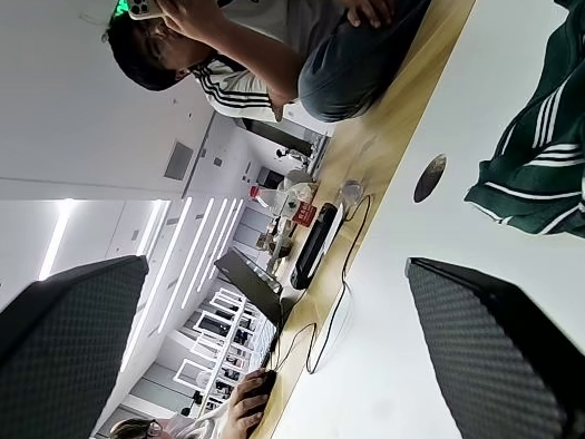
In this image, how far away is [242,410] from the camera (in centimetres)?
62.1

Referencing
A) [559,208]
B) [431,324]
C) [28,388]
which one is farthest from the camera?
[559,208]

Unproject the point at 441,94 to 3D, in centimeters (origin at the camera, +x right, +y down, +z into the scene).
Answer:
(17.5, -14.6, 41.6)

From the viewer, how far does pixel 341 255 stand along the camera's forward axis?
21.93 inches

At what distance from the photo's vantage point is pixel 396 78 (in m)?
0.761

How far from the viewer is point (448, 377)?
7.6cm

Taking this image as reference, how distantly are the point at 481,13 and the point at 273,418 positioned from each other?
2.021 feet

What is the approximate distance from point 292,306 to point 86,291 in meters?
0.747

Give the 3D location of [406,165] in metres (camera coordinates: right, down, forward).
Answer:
(0.140, -0.066, 0.429)

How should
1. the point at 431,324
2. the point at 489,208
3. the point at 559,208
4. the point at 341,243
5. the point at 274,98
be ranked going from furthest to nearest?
the point at 274,98
the point at 341,243
the point at 489,208
the point at 559,208
the point at 431,324

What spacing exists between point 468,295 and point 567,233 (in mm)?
133

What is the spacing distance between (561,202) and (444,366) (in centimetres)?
12.2

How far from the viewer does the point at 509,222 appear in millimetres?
190

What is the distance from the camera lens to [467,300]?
67 mm

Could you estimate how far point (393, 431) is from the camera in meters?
0.213

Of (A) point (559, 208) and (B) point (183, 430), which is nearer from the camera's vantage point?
(A) point (559, 208)

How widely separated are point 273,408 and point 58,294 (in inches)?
22.78

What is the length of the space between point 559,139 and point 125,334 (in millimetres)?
199

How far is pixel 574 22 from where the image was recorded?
19.7 centimetres

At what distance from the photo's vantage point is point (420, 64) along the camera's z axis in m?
0.608

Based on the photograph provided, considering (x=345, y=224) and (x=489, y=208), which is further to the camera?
(x=345, y=224)

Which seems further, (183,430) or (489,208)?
(183,430)

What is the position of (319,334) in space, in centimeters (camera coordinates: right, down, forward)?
(3.9, 16.7, 47.4)
